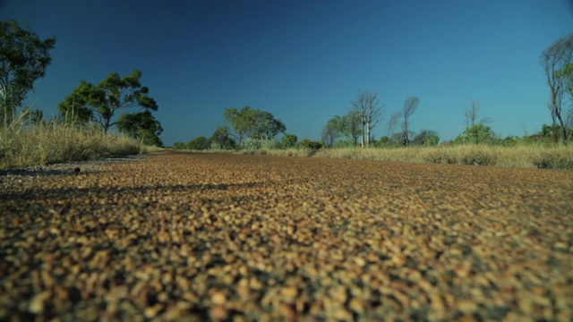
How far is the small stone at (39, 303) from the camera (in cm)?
61.1
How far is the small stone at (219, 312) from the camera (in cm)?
61.4
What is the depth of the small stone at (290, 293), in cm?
70.0
